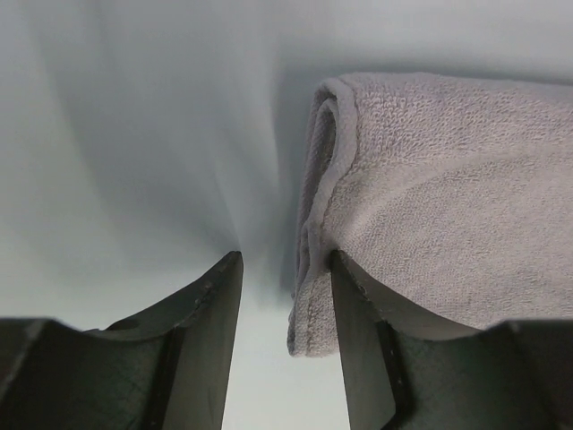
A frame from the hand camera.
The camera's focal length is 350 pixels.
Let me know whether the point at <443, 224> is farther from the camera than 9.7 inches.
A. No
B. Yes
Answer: A.
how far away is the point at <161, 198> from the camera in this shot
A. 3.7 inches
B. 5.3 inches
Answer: B.
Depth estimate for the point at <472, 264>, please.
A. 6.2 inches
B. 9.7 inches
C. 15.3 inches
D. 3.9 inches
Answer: A.
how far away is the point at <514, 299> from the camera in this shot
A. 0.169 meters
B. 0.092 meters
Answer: A.
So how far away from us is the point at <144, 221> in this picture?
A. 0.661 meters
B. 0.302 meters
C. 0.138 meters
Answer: C.
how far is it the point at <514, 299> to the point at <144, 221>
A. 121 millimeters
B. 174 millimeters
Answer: B.
